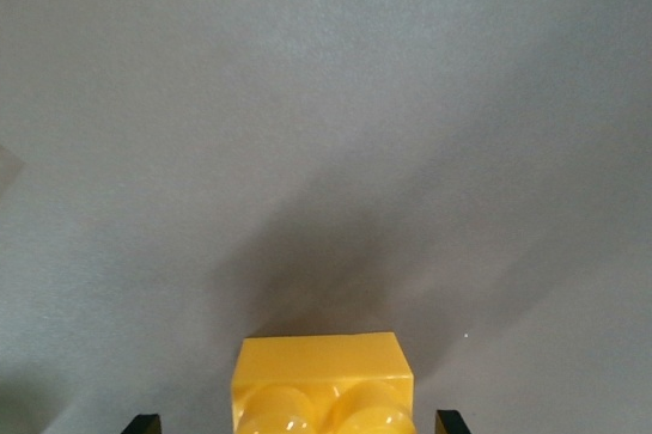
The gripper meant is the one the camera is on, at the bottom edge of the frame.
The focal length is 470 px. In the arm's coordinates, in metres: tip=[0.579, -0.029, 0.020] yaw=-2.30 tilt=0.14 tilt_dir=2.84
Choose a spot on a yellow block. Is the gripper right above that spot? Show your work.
Yellow block: at (317, 396)
Where the gripper would land: (301, 421)
Offset right in the picture ≈ 0.006 m
Offset up in the picture ≈ 0.012 m
Picture right, in the arm's axes = (cos(yaw), sin(yaw)) = (cos(-2.30), sin(-2.30)) = (-0.666, -0.746)
Picture up, in the arm's axes = (-sin(yaw), cos(yaw)) = (0.746, -0.666)
Move = offset right × picture right + offset up × picture up = 0.006 × (-0.666, -0.746) + 0.012 × (0.746, -0.666) = (0.005, -0.012) m
New position = tip + move = (0.579, -0.029) + (0.005, -0.012) = (0.584, -0.041) m
Length of the move = √(0.005² + (-0.012)²) = 0.013 m
Lined up (within 0.02 m)? 0.013 < 0.02, so yes
